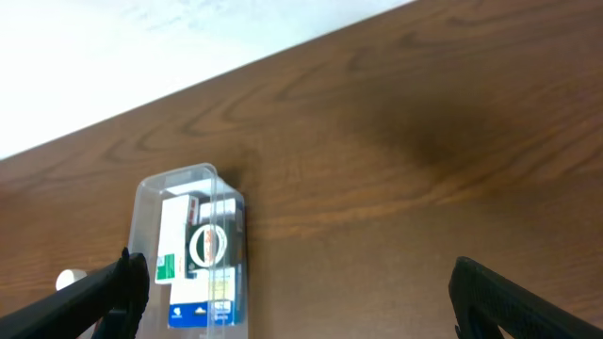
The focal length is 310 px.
<question>What depth would a depth sensor at the camera report for point (399, 314) in centimeters? Digits only.</question>
<answer>35.6</answer>
<question>What depth does the camera see point (311, 69) at in centimeters? Digits only.</question>
<answer>53.9</answer>
<question>Checking: how far is point (311, 69) from point (466, 95) in centimeters? Digits only.</question>
<answer>25.2</answer>
<question>distance from camera to point (105, 219) in centimeters? Digits only.</question>
<answer>57.8</answer>
<question>Less than 100 centimeters from the camera: is that where point (244, 232) is?</question>
<answer>Yes</answer>
